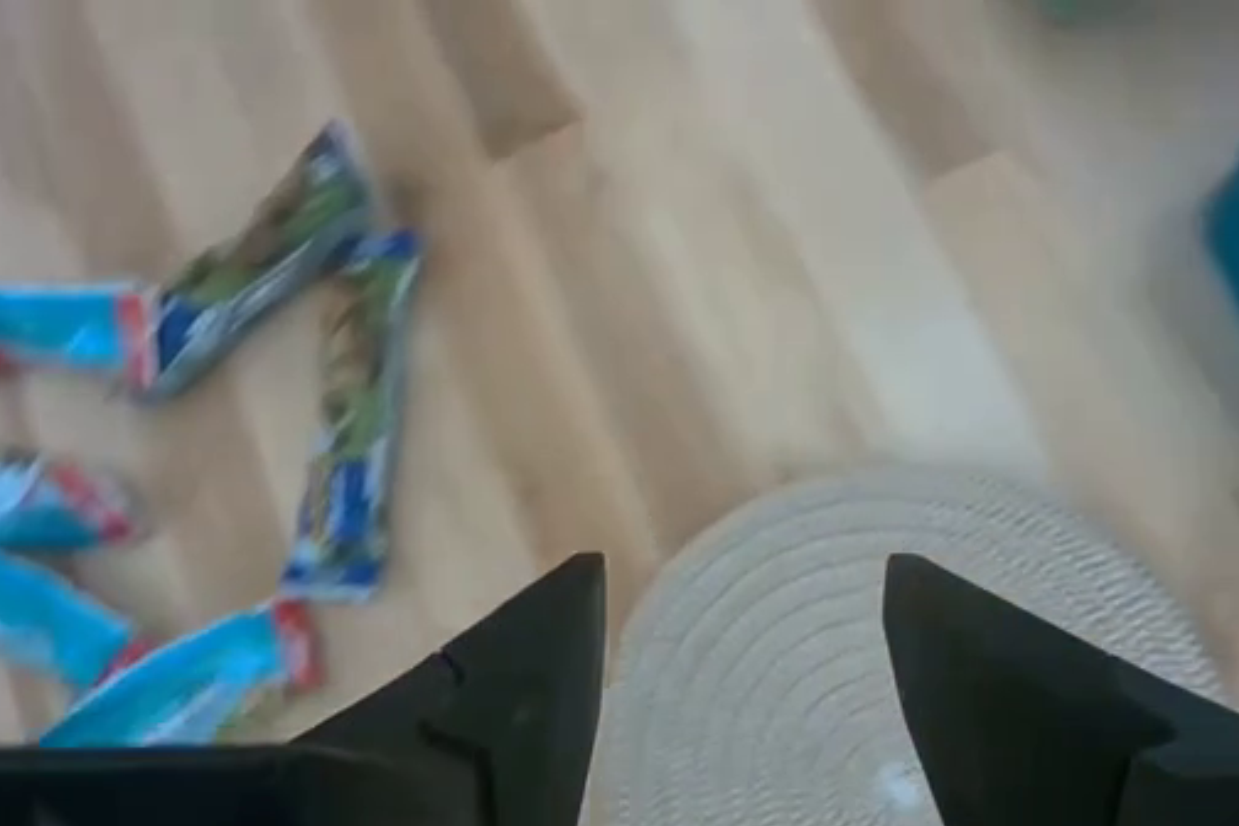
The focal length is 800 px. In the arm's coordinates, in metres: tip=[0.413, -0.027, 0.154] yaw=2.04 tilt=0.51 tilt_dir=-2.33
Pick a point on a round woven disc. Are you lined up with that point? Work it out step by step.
Round woven disc: at (763, 782)
Going straight down, the gripper lands at: (793, 561)
Error right in the image ≈ -0.011 m
Error up in the image ≈ -0.070 m
Image right, in the arm's axes = (cos(yaw), sin(yaw)) = (cos(2.04), sin(2.04)) = (-0.452, 0.892)
Image up, in the arm's axes = (-sin(yaw), cos(yaw)) = (-0.892, -0.452)
Move = error right × image right + error up × image up = -0.011 × (-0.452, 0.892) + (-0.070) × (-0.892, -0.452) = (0.067, 0.022) m
New position = tip + move = (0.413, -0.027) + (0.067, 0.022) = (0.480, -0.005) m
Distance to move = √(0.067² + 0.022²) = 0.071 m
Lined up (within 0.02 m)? 0.071 ≥ 0.02, so no
